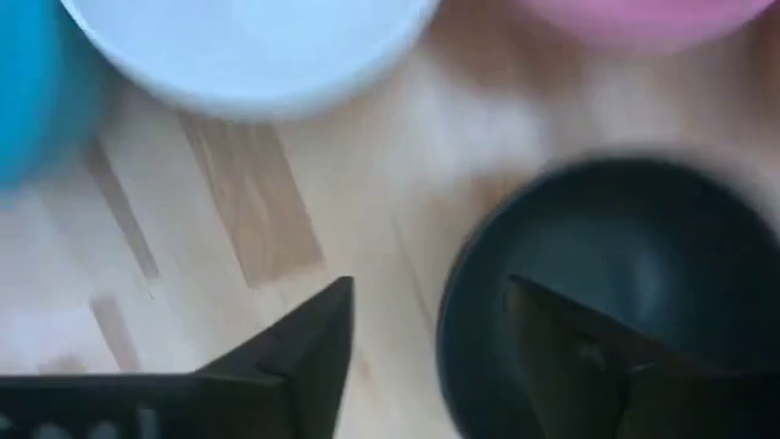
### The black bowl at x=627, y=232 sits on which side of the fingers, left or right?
Right

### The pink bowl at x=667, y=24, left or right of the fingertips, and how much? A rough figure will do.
10 cm to the right

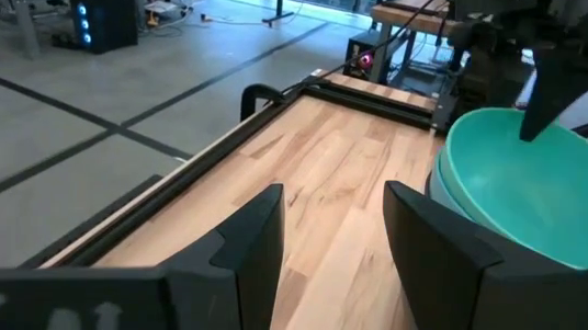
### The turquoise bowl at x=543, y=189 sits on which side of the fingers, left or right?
Right

